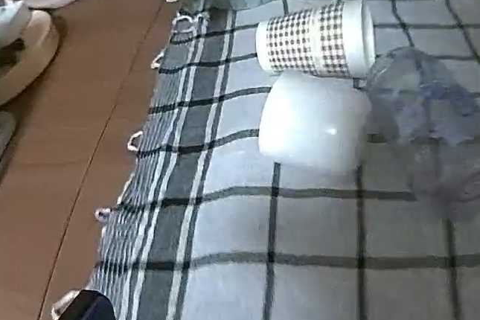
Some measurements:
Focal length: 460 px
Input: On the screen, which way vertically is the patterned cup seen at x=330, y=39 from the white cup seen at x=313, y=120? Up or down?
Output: up
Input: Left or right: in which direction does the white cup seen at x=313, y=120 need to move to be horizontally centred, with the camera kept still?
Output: left
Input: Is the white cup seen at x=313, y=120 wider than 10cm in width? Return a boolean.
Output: false
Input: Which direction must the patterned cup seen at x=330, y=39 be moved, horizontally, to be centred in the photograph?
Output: left
